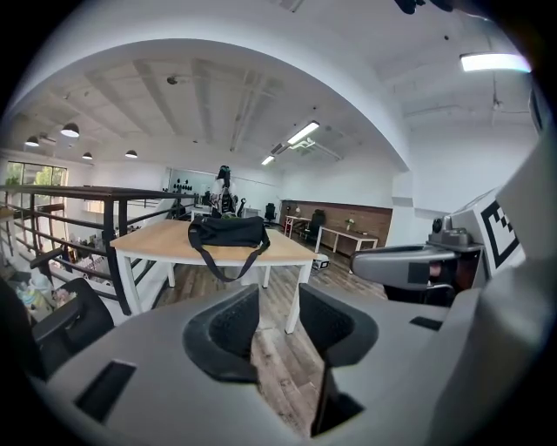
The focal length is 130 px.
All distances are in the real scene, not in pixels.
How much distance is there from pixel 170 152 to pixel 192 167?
142.8 cm

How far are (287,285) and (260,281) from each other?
1.204ft

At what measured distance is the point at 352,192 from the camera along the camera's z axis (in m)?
3.144

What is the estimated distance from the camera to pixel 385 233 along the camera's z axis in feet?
7.737

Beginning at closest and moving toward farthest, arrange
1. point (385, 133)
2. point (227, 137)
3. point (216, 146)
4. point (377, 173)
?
point (385, 133) < point (377, 173) < point (227, 137) < point (216, 146)

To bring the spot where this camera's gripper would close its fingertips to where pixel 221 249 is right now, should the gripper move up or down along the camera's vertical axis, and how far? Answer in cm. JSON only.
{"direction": "down", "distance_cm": 10.0}

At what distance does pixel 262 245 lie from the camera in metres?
0.809

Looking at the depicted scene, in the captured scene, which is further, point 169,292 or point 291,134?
point 291,134

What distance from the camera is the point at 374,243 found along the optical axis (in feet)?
8.205

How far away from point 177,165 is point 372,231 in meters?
8.086

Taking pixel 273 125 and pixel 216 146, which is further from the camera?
pixel 216 146

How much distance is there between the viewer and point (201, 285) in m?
1.295

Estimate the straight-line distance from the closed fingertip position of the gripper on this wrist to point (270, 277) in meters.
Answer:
1.852

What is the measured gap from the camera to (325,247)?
3.869 m

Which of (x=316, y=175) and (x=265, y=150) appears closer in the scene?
(x=316, y=175)

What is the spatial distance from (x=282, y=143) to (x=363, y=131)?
7.229 feet

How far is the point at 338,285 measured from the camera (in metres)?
1.840

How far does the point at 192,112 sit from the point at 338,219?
577.0 centimetres

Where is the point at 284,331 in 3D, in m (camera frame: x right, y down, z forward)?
(0.045, 0.934, 0.920)

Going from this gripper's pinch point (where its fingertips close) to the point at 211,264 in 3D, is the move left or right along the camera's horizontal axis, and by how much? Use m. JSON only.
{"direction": "left", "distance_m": 0.328}

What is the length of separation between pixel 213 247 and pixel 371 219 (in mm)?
3209

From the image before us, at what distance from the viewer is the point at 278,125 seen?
134.22 inches

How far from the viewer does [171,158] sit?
496.8 cm

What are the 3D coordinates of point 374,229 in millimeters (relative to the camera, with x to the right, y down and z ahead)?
(2170, 186, 2589)

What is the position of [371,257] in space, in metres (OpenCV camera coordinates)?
(0.089, 0.035, 0.109)

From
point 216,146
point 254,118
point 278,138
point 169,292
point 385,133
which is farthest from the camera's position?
point 216,146

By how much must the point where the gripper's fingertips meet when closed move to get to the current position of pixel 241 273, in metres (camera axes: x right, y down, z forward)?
(-0.196, 0.212, 0.512)
